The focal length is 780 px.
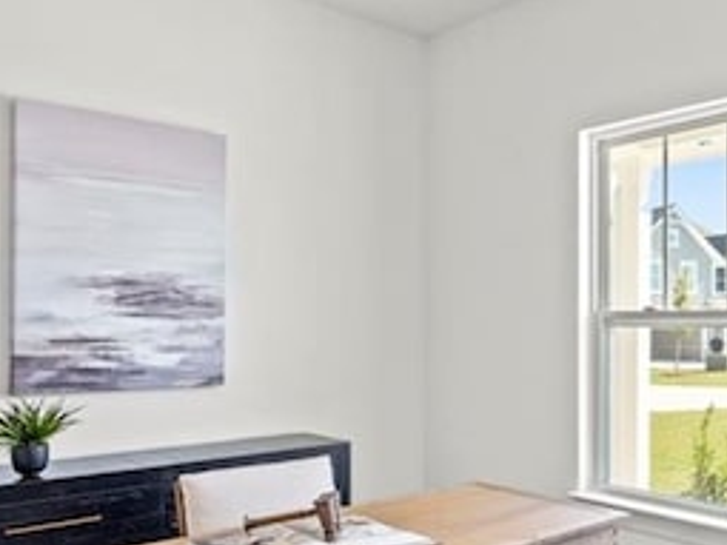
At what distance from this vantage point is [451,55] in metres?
4.02

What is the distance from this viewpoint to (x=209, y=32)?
345 cm

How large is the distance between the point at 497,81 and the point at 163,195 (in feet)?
5.33

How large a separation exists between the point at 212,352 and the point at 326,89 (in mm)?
1369

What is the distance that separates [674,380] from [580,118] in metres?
1.17

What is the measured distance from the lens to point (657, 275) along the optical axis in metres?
3.19

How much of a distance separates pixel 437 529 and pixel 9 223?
187 cm

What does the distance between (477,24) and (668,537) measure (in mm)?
2510

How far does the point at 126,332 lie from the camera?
10.1 ft

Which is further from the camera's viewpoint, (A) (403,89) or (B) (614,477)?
(A) (403,89)

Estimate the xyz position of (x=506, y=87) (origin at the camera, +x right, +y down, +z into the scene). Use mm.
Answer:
(682, -843, 3698)

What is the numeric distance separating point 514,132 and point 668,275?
990 mm

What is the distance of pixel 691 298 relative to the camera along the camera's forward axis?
9.93 ft

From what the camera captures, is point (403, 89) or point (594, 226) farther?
point (403, 89)

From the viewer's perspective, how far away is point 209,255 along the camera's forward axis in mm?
3324

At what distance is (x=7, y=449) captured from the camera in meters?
2.78

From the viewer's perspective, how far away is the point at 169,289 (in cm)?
321

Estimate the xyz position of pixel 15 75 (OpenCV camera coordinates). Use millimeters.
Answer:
(-1201, -670, 2961)

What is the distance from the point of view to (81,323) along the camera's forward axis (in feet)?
9.81

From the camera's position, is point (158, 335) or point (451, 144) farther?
point (451, 144)

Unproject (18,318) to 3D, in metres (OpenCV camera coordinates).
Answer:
(-1.20, 0.18, 2.87)
